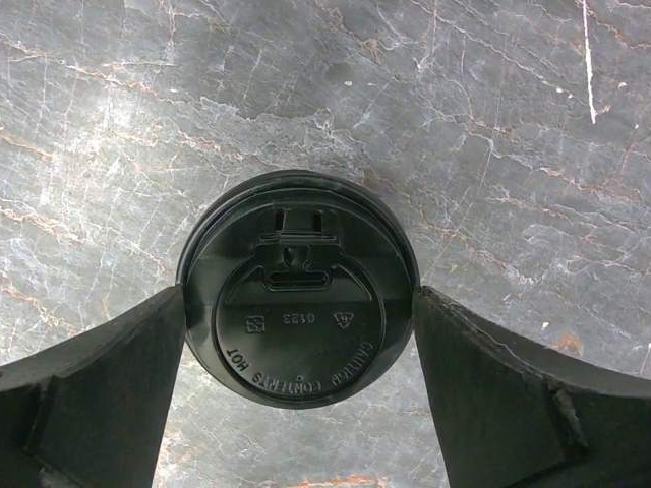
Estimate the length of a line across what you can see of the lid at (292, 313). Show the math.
Real span ~ 8.4 cm
Edge pixels: (278, 405), (314, 173)
Span in pixels = sqrt((314 - 278)**2 + (405 - 173)**2) = 235 px
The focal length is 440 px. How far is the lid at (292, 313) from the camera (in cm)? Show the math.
Distance from the camera = focal length * real span / span in pixels = 440 * 8.4 / 235 = 15.7 cm
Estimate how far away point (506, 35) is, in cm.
22.8
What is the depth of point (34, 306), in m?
0.26
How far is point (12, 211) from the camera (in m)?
0.24
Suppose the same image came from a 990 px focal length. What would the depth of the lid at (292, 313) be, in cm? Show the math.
Distance from the camera = focal length * real span / span in pixels = 990 * 8.4 / 235 = 35.4 cm
